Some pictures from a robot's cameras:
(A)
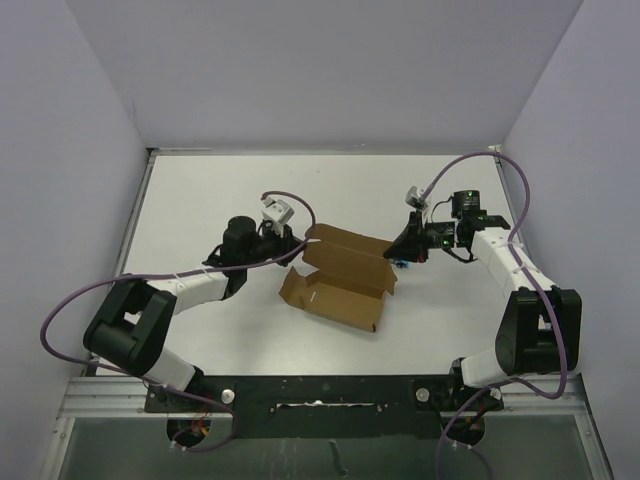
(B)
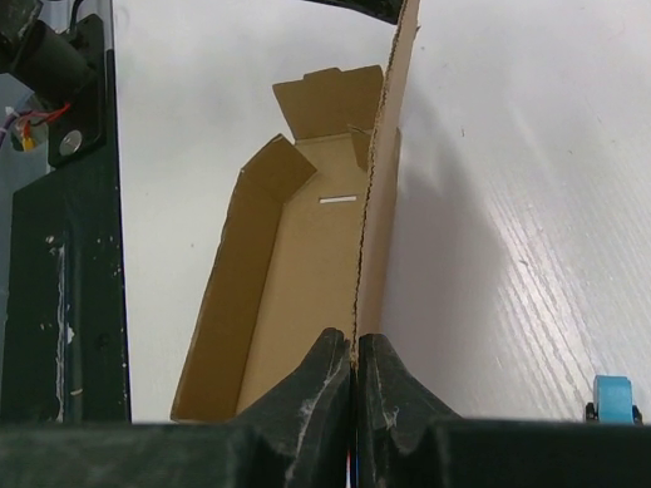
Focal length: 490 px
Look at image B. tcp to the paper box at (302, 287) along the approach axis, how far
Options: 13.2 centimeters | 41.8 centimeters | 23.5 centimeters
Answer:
13.2 centimeters
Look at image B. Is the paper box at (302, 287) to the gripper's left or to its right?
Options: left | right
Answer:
left
